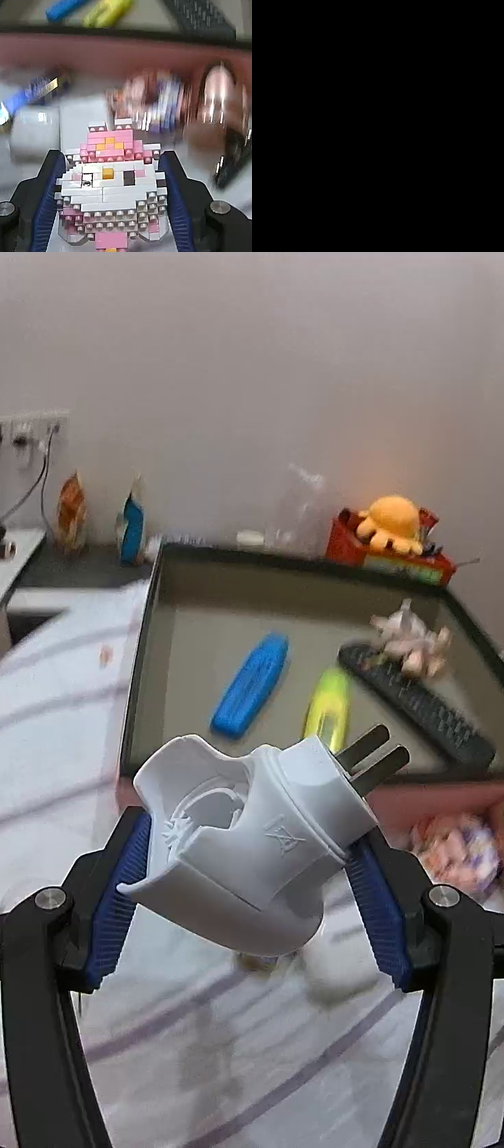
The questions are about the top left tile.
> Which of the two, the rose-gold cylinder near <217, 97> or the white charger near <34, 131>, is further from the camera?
I'd go with the white charger.
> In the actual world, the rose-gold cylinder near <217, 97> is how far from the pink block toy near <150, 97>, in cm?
It comes to 5 centimetres.
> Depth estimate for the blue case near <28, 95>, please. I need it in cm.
Roughly 22 centimetres from the viewpoint.
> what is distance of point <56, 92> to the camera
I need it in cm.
Estimated at 23 centimetres.
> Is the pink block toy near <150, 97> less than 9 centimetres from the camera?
no
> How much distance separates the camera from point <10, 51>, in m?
It's 0.24 metres away.
